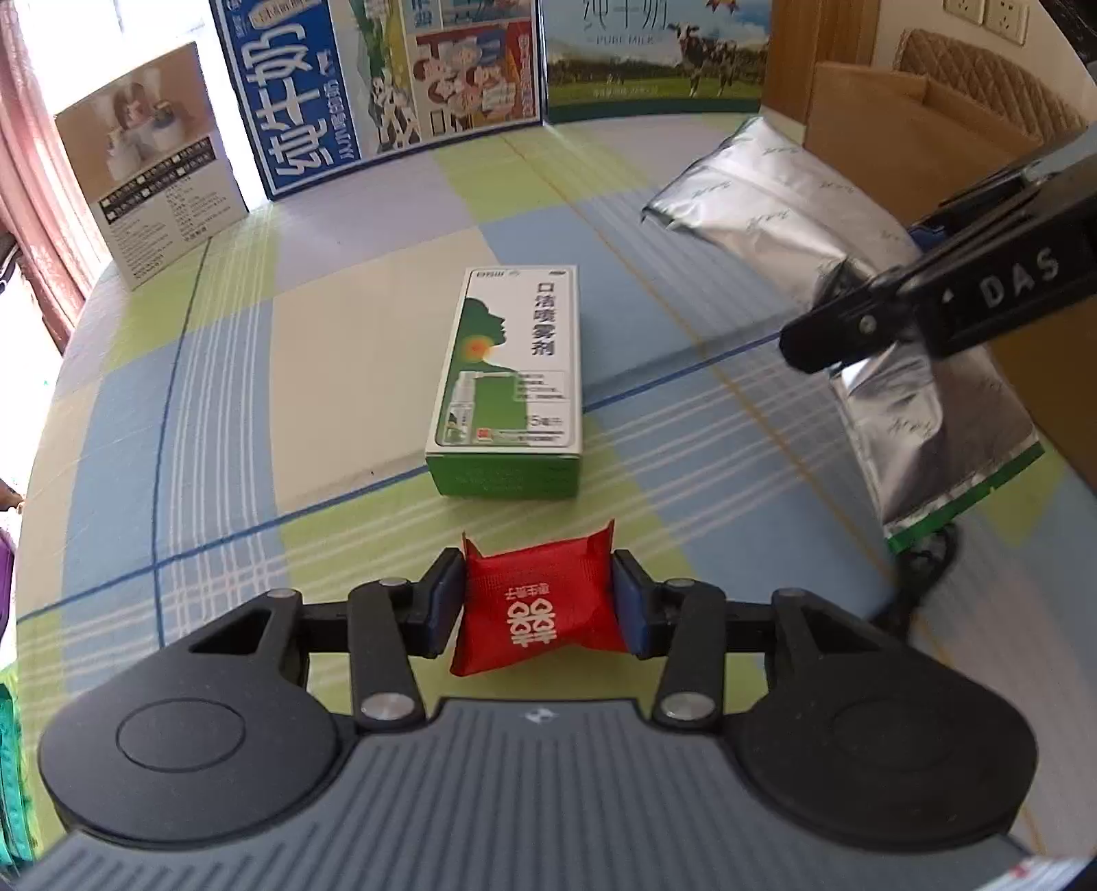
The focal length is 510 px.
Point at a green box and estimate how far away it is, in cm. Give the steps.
Pixel: (504, 434)
Edges: (440, 382), (580, 382)
Apparent size = 580 - 440 = 140 px
Actual size ~ 5.4 cm
Distance from the camera = focal length * actual size / apparent size = 510 * 5.4 / 140 = 19.7 cm
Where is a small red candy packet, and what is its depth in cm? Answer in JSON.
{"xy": [531, 601], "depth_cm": 13.8}
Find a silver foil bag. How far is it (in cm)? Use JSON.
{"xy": [938, 434], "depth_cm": 11.9}
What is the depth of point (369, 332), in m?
0.262
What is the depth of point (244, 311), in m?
0.285
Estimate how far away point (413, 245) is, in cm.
31.3
